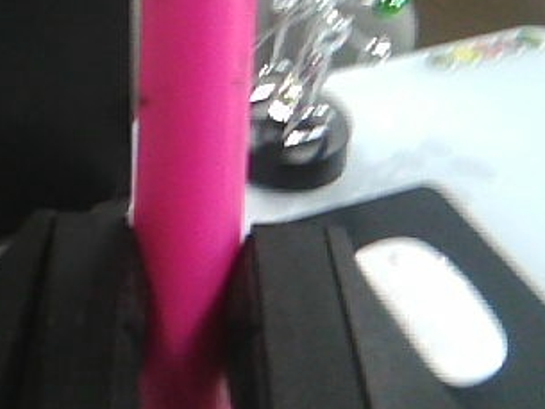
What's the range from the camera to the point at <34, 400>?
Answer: approximately 82 mm
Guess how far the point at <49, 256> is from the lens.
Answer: approximately 104 mm
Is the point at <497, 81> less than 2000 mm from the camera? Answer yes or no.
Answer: yes
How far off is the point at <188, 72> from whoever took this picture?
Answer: approximately 102 mm
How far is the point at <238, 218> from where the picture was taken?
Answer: approximately 112 mm
